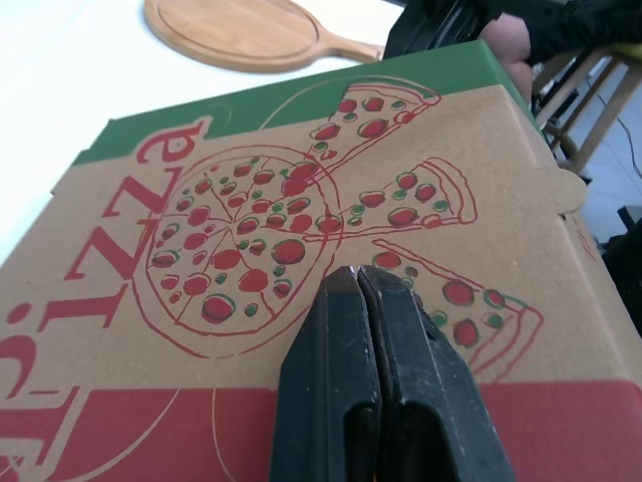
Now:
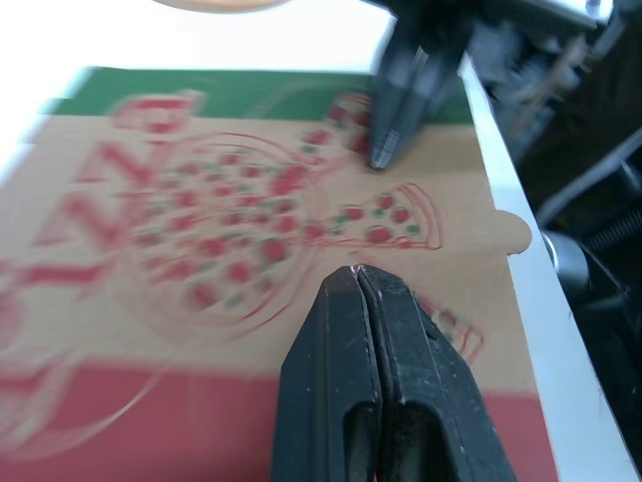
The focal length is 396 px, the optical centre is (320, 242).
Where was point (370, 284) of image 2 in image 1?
on the gripper
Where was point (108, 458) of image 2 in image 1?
out of view
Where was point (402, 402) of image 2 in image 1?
on the gripper
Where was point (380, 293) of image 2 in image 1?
on the gripper
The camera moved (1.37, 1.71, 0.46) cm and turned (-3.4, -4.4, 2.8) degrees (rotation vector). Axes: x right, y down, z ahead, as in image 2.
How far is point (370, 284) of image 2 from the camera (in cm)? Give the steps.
Match in image 1: it moves with the camera, so can't triangulate
Depth by eye ≈ 7.9 cm
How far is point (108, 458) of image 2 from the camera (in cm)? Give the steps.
Match in image 1: out of view, so can't triangulate
Depth by eye ≈ 10.2 cm
